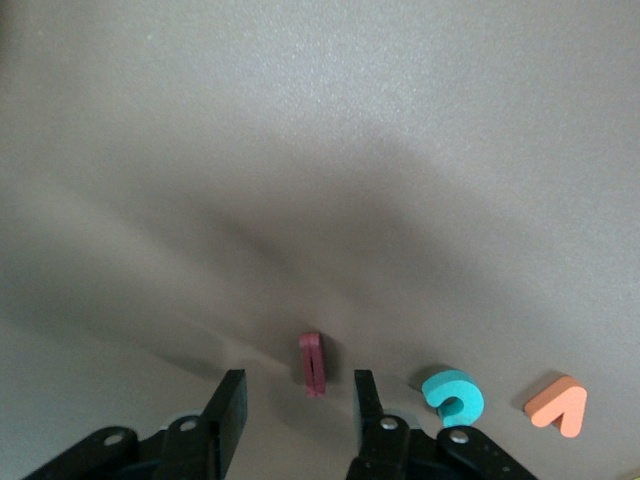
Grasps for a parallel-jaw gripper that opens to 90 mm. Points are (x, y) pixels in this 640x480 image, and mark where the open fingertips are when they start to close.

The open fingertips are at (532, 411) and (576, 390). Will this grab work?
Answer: No

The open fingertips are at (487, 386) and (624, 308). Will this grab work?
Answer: No

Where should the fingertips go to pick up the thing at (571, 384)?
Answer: [[506, 430], [604, 370]]

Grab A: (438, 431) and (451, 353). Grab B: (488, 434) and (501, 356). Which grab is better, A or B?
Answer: A

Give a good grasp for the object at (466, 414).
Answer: [[405, 413], [501, 375]]

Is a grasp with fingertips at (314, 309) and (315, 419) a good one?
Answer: No

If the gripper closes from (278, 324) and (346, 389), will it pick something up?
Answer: No

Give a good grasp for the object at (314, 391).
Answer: [[278, 365], [351, 360]]

